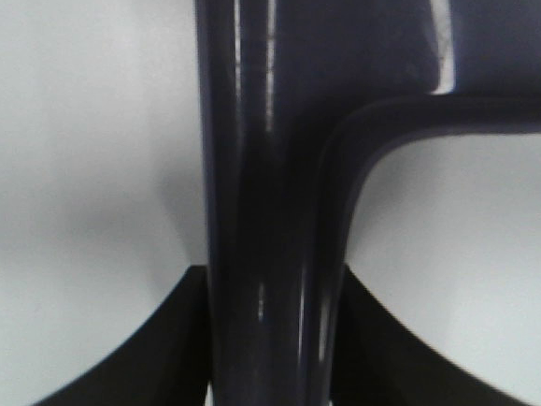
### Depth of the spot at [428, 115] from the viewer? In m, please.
0.109

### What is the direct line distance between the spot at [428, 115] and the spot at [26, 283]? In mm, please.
114

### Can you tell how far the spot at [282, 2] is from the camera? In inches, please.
3.8

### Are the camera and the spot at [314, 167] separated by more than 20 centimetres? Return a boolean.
false

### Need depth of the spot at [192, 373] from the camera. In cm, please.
9.3

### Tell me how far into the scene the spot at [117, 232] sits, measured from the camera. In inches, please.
4.9

